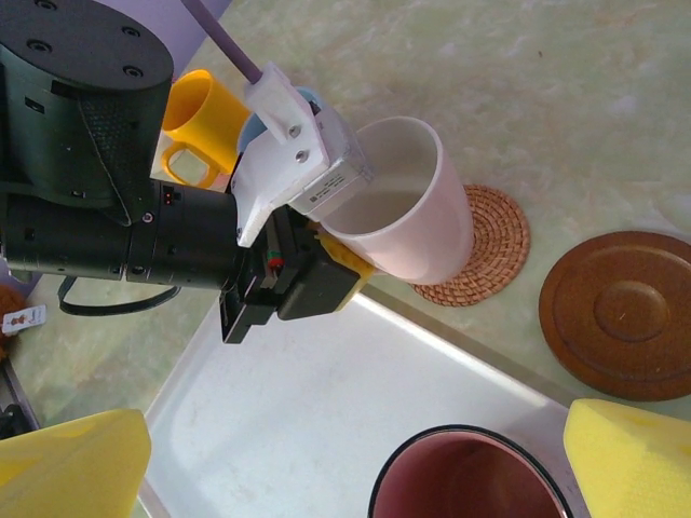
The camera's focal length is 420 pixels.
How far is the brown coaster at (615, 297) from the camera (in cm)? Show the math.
True span ≈ 10.7 cm
Edges: (615, 233), (615, 395)
Span in the image = 395 - 233 = 162 px
Distance = focal length × true span / span in the image = 420 × 10.7 / 162 = 27.7 cm
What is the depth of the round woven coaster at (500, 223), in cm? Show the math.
True span ≈ 10.0 cm
Edges: (451, 306), (509, 197)
Span in the image = √((509 - 451)² + (306 - 197)²) = 123 px
Distance = focal length × true span / span in the image = 420 × 10.0 / 123 = 34.1 cm
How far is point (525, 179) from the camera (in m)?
0.342
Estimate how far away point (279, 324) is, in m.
0.402
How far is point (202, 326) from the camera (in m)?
0.435
